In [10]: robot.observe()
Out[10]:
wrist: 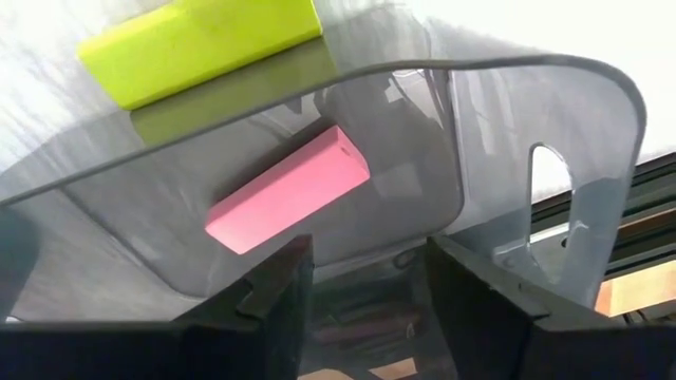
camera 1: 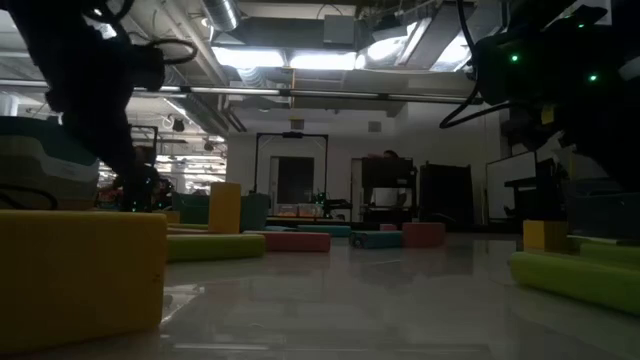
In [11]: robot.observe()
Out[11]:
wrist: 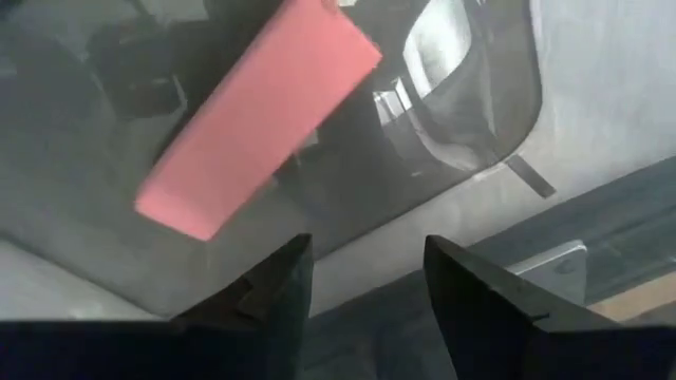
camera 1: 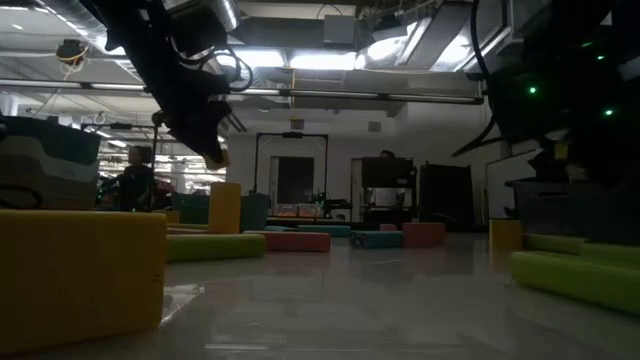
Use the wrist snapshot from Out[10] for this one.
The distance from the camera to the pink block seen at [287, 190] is 6.1 inches.
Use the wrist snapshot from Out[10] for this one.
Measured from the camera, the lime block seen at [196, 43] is 4.4 inches away.
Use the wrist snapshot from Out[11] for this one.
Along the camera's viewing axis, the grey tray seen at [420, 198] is 5.5 inches out.
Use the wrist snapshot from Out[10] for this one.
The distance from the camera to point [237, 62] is 4.6 inches.
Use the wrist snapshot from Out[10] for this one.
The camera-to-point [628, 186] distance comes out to 7.3 inches.
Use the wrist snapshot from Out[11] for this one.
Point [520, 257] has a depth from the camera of 6.1 inches.
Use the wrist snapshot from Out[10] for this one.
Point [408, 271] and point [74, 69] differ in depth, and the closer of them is point [74, 69].
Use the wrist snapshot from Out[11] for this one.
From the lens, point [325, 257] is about 5.9 inches away.
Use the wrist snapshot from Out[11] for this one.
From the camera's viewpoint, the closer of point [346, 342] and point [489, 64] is point [489, 64].
